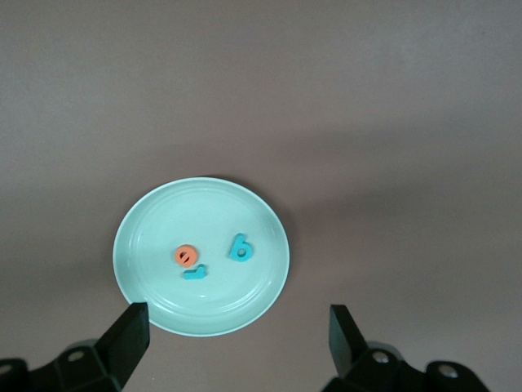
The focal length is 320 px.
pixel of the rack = not in this picture
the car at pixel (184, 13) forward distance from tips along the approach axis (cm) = not in frame
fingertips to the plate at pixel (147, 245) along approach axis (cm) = 20.6
